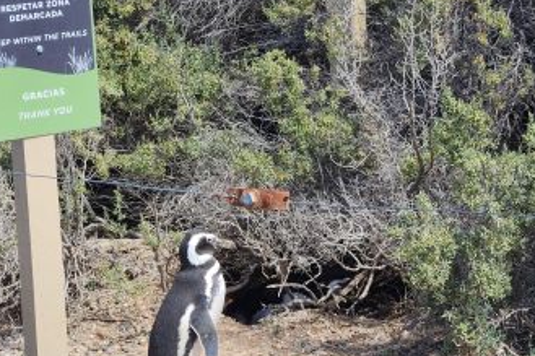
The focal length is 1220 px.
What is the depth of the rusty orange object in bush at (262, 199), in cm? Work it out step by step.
Endpoints: (226, 199), (290, 200)
Physical size ~ 27.0 cm
Size in pixels = sqrt((290 - 226)**2 + (200 - 199)**2) = 64 px
Distance from the camera = focal length * physical size / size in pixels = 1220 * 27.0 / 64 = 514.7 cm
